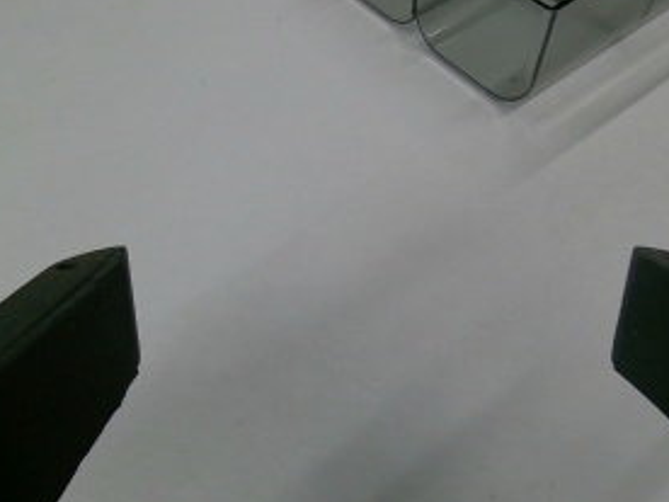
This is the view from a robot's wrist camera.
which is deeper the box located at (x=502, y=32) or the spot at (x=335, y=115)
the spot at (x=335, y=115)
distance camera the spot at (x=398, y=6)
226 millimeters
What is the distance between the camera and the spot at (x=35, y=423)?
68 millimeters
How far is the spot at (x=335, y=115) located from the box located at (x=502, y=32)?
65 millimeters
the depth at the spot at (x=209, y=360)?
157 millimeters
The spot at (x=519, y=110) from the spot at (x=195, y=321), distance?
138 millimeters
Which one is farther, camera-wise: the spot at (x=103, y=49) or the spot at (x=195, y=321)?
the spot at (x=103, y=49)
